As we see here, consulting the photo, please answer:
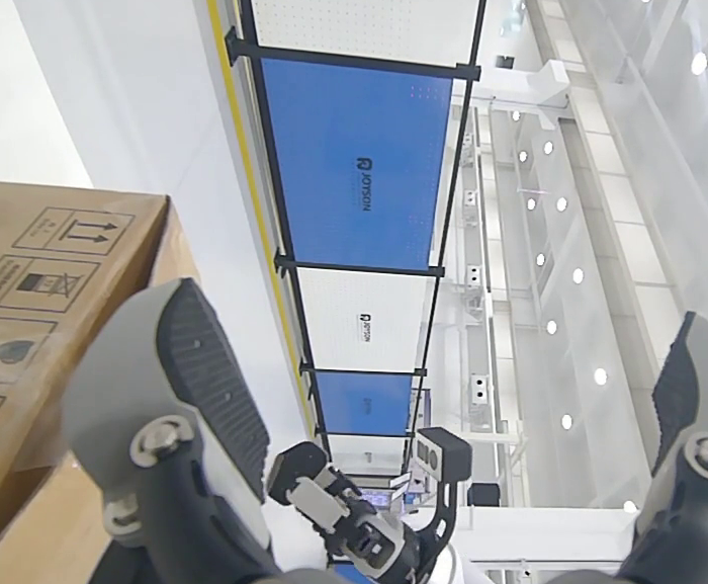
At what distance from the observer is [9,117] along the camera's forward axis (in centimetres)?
39.9

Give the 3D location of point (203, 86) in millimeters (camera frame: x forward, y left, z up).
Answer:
(2163, 630, 868)

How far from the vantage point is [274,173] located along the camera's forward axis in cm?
295.6

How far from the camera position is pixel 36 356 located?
0.729 ft

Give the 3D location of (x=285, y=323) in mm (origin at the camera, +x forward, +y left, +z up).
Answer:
(3836, 507, -239)

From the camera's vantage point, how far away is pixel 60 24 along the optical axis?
128.2 centimetres

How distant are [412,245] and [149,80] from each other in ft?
6.338

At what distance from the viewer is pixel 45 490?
0.695ft

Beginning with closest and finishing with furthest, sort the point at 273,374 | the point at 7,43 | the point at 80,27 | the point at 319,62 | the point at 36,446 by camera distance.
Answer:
the point at 36,446 → the point at 7,43 → the point at 80,27 → the point at 319,62 → the point at 273,374

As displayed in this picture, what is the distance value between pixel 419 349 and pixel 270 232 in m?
1.703

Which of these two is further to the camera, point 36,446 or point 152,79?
point 152,79

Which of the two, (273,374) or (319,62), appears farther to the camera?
(273,374)

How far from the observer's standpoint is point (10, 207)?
0.291m

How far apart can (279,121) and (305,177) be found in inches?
14.65

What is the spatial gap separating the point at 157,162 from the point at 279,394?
239.1cm

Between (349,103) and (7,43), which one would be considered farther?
(349,103)

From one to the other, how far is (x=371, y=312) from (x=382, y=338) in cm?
35.0

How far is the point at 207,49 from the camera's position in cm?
215.4

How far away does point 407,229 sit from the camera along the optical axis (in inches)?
124.81

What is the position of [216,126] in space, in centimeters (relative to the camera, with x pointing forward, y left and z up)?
(233.6, 61.9, 75.9)

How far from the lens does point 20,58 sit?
15.85 inches

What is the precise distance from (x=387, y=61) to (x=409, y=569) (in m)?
2.358

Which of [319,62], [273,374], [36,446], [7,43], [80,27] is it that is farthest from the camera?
[273,374]
